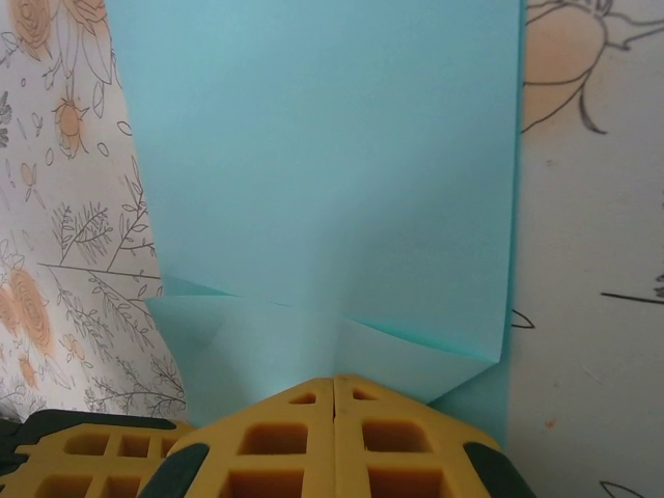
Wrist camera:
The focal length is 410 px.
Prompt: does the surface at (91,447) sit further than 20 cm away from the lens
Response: no

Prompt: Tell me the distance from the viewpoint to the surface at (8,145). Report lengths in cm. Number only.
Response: 16.8

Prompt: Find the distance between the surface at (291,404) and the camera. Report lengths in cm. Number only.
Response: 7.7

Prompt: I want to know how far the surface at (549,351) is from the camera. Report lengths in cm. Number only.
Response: 6.5

